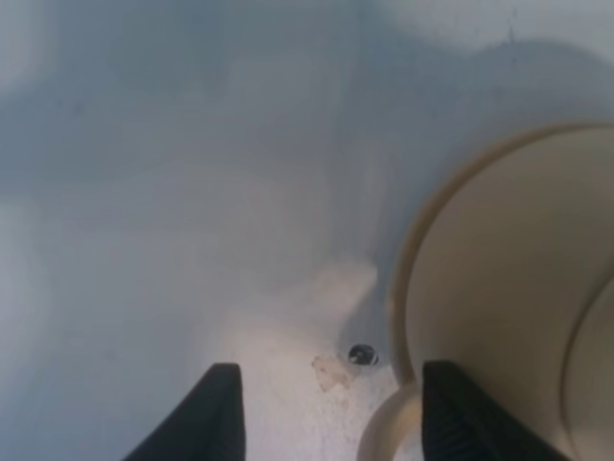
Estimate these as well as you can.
Estimate the distance from the camera to pixel (x=340, y=205). Report lengths in centimetres. ~17.8 centimeters
How far does pixel (x=206, y=59) lie from the point of view of this shot? Report lengths in centimetres. ~17.0 centimeters
What depth would a depth sensor at the camera report for pixel (x=38, y=37)? Report lengths in centimetres. ~16.7 centimeters
